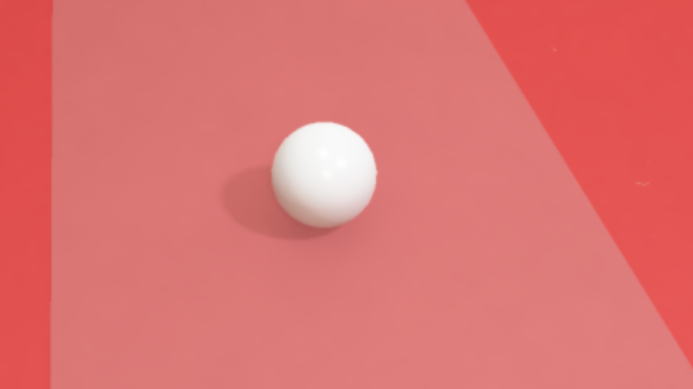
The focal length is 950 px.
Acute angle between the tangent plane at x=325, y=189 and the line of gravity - 27°
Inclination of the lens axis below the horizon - 44°
